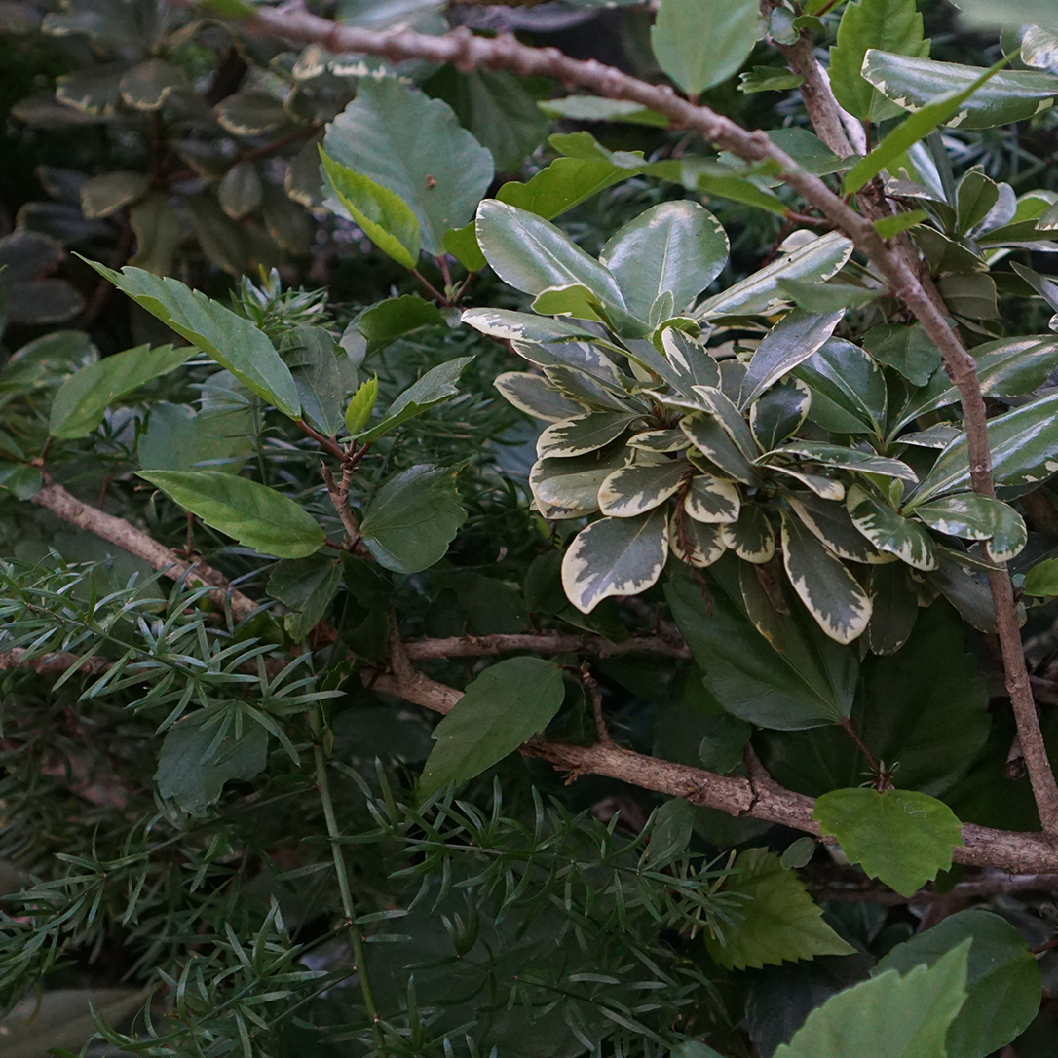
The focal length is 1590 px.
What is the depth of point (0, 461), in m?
0.574
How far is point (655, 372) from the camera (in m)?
0.468
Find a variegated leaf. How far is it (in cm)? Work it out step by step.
Location: (824, 584)
Edge pixels: (783, 519), (857, 636)
Apparent size = √((857 − 783)² + (636 − 519)²) = 138 px
Actual size ≈ 3.9 cm
Depth = focal length × actual size / apparent size = 1590 × 3.9 / 138 = 44.9 cm
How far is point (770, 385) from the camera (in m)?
0.465
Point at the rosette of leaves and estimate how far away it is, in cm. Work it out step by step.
Location: (746, 418)
Edge pixels: (466, 319), (1021, 523)
Apparent size = √((1021 − 466)² + (523 − 319)²) = 591 px
Actual size ≈ 17.3 cm
Depth = focal length × actual size / apparent size = 1590 × 17.3 / 591 = 46.5 cm
